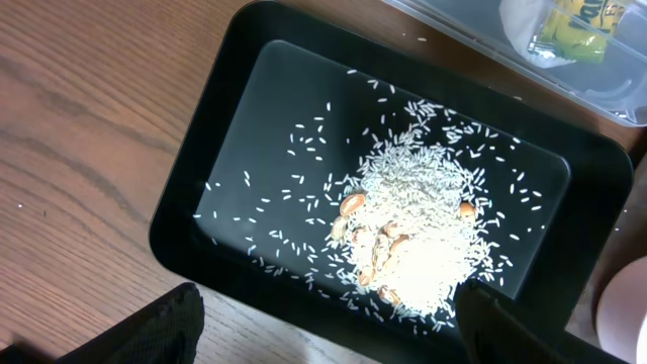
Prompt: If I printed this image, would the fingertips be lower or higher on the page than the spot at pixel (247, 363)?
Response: Higher

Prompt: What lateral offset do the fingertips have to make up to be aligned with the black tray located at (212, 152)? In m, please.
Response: Left 0.084 m

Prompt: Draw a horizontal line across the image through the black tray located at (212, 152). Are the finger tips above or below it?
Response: Below

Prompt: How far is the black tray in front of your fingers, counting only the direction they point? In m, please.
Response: About 0.160 m

